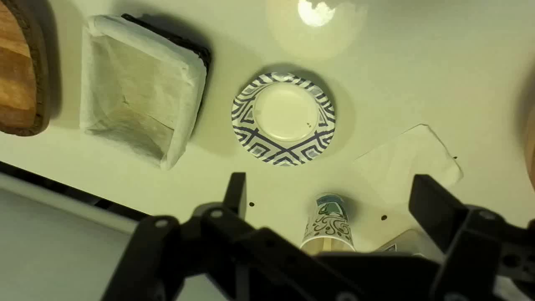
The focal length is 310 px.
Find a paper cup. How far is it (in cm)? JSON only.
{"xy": [332, 221], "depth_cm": 47.2}
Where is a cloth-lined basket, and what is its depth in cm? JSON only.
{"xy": [137, 92], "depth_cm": 47.9}
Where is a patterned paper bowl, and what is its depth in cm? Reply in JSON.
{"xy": [284, 154], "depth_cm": 48.2}
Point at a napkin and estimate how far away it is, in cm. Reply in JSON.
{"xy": [409, 159], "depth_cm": 47.7}
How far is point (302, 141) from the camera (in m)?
0.481
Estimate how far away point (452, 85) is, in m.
0.405
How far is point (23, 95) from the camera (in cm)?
50.0
